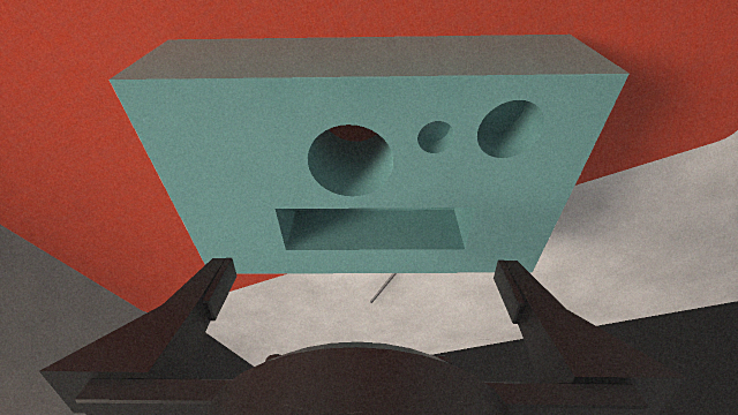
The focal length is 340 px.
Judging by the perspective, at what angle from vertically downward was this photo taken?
42°
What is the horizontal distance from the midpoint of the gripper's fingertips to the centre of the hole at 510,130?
6.9cm
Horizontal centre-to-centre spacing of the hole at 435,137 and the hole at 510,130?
3.3cm
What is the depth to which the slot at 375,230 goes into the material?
3.6cm
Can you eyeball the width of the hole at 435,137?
1.7cm
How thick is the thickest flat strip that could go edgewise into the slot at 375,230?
3.4cm
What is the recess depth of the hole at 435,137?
1.0cm
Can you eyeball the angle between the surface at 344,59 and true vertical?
0°
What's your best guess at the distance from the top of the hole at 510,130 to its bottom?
2.4cm
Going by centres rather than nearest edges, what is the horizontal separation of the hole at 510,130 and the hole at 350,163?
7.5cm
